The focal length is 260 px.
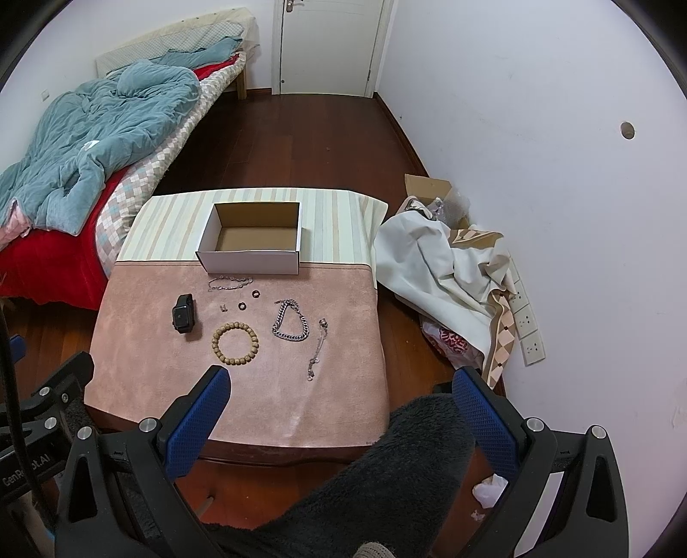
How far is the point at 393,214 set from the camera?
48.70 inches

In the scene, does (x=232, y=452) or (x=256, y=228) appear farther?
(x=256, y=228)

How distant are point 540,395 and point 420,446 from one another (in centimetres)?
62.5

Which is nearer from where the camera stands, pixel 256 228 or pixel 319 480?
pixel 256 228

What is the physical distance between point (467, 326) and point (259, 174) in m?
1.217

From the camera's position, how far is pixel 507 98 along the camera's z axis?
1.978 feet

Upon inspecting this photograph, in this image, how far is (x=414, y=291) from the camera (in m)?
0.863

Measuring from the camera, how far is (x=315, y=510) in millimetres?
259

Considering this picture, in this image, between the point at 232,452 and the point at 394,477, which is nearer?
the point at 394,477

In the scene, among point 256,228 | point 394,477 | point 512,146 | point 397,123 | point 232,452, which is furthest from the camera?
point 397,123

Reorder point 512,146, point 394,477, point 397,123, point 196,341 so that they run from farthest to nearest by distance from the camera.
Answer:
point 397,123 → point 512,146 → point 196,341 → point 394,477

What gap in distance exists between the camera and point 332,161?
139.2 centimetres

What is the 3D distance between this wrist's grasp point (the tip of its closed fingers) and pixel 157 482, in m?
0.101

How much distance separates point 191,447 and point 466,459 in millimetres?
337

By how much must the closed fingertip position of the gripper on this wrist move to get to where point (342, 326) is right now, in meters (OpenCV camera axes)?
(0.000, 0.024, 0.317)

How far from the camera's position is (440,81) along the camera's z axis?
3.210ft

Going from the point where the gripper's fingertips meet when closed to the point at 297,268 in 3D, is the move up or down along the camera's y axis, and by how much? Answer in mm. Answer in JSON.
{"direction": "up", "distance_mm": 78}

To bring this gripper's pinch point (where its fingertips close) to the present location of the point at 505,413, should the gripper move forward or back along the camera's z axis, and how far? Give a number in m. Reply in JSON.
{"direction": "back", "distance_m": 0.061}

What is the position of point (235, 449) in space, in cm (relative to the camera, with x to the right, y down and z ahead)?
(-16.3, 24.1, 32.9)

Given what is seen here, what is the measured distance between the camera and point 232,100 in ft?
5.884

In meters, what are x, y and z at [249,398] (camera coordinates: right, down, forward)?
(-0.143, 0.165, 0.368)

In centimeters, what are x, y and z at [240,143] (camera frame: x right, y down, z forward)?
(-64.5, -94.0, 140.6)

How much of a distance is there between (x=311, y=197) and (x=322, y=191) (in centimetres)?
3.5

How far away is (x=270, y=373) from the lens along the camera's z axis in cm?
39.2

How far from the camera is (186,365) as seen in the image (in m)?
0.374

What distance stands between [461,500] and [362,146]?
191.3 centimetres

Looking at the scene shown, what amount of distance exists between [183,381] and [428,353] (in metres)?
0.791
